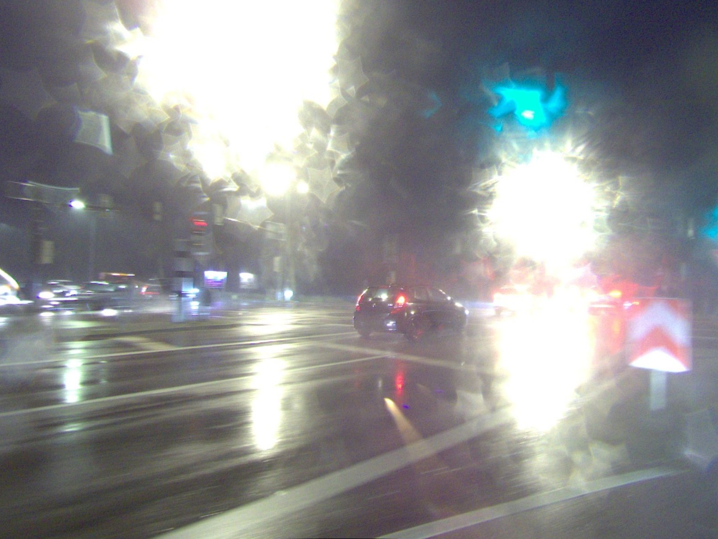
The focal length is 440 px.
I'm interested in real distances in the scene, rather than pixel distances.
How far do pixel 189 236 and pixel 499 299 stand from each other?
46.5 ft

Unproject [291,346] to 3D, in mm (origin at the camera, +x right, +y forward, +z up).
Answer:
(-1434, 9344, -1583)

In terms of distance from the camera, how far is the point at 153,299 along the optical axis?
2093 centimetres

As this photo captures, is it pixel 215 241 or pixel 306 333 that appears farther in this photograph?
pixel 215 241

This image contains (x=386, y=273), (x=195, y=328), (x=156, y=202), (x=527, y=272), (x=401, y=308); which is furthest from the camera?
(x=386, y=273)

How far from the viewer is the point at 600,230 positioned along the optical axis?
17.3 feet

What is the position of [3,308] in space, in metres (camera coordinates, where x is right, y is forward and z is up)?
(-16.71, 20.27, -1.78)

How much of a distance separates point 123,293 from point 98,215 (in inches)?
301

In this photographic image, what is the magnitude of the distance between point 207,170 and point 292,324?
5485 millimetres

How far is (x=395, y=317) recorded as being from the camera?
10.8 metres

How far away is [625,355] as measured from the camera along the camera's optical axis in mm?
5171

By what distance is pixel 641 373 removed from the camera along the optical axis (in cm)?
686

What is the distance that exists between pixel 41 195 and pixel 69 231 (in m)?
50.5

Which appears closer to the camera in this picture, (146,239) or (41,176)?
(41,176)

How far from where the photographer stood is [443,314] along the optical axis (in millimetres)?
12750

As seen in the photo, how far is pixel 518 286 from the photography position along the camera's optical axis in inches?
831

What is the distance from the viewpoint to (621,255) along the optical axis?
209 inches

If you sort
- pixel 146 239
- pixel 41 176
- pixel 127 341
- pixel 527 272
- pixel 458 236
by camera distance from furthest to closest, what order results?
1. pixel 146 239
2. pixel 458 236
3. pixel 527 272
4. pixel 41 176
5. pixel 127 341

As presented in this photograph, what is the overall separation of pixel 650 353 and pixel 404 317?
654cm

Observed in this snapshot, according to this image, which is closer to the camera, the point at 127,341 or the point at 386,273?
the point at 127,341

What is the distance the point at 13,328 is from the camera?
35.3ft

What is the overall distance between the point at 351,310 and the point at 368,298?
0.67 meters

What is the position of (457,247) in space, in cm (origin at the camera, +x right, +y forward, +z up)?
(940, 4234, 200)
